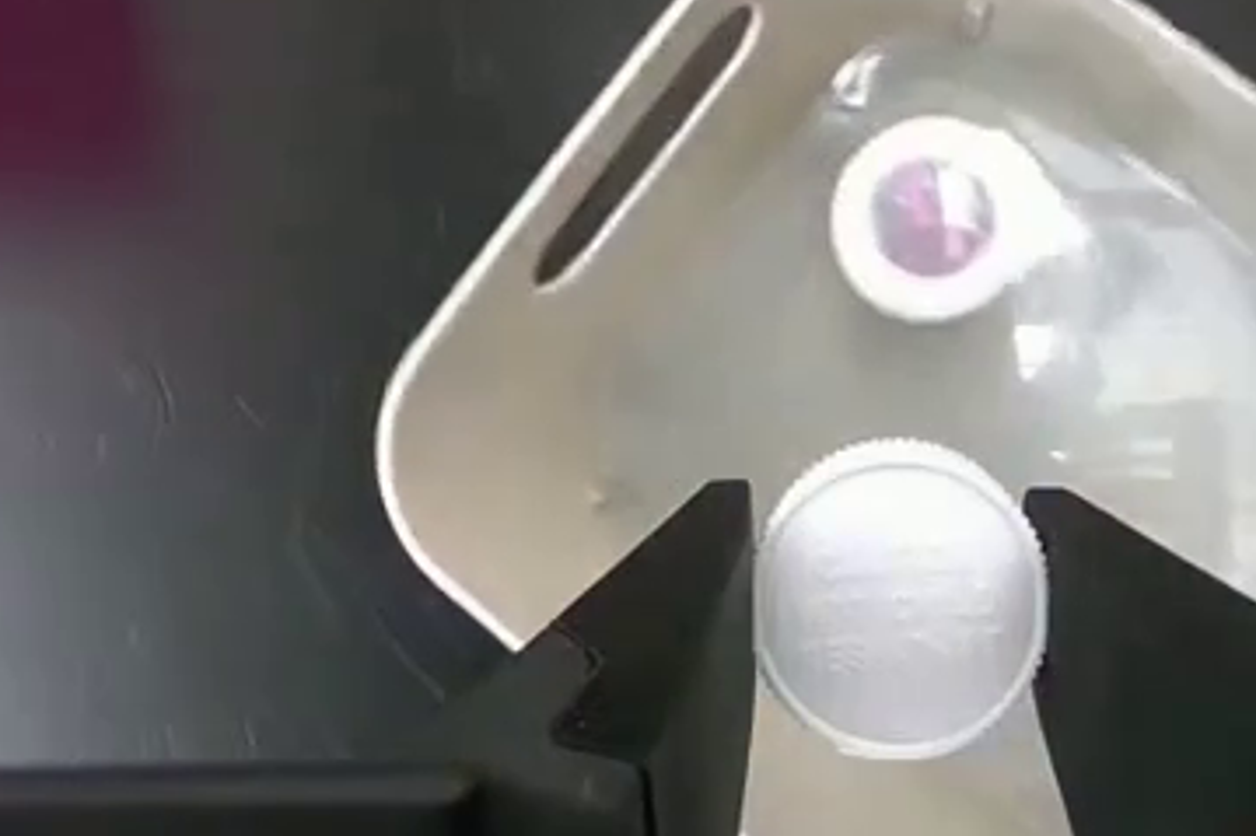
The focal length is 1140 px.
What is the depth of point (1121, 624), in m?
0.08
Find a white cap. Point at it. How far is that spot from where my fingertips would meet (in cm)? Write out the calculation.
Where the fingertips would meet: at (895, 533), depth ≈ 11.0 cm
White cap: at (900, 557), depth ≈ 9.9 cm
Forward = object depth - fingertip depth = 9.9 - 11.0 = -1.1 cm
Right of the fingertips ≈ 0.0 cm
Down from the fingertips ≈ 0.0 cm
Distance = √(forward² + right² + down²) = √((-1.1)² + 0.0² + 0.0²) = 1.1 cm
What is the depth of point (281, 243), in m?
0.26
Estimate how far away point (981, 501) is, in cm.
9.9
